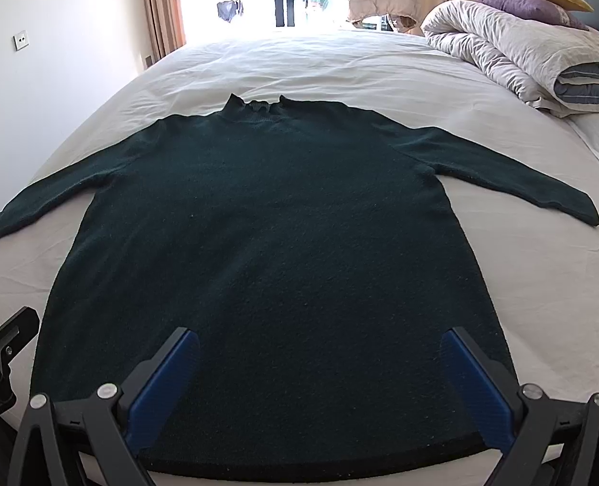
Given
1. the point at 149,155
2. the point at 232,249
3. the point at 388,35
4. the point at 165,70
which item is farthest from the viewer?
the point at 388,35

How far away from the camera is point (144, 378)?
0.248ft

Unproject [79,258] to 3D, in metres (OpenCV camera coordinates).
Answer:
(-0.253, 0.018, 0.269)

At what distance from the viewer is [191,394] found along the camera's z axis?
187mm

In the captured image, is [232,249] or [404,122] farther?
[404,122]

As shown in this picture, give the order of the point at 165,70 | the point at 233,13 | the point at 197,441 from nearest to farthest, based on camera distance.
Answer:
the point at 197,441 < the point at 165,70 < the point at 233,13

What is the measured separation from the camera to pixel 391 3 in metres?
1.446

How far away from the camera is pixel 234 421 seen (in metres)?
0.174

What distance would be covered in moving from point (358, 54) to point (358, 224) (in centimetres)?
82.9

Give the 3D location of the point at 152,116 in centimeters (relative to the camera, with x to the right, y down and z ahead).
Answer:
(-31.1, -26.2, 52.2)

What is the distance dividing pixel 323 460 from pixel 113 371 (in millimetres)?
177

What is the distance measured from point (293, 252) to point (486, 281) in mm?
194

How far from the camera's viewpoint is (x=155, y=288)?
250 mm

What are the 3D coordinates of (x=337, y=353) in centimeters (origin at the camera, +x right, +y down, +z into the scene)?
(2.7, 8.1, 20.6)

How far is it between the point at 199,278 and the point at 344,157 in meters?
0.241

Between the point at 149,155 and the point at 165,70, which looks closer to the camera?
the point at 149,155

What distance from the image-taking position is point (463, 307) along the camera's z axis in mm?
221

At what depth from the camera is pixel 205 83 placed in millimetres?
641

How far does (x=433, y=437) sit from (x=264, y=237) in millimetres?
228

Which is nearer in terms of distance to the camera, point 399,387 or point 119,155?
point 399,387

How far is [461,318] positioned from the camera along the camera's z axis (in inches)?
8.43

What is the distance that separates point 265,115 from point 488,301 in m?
0.438

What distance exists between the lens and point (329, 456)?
15.5cm
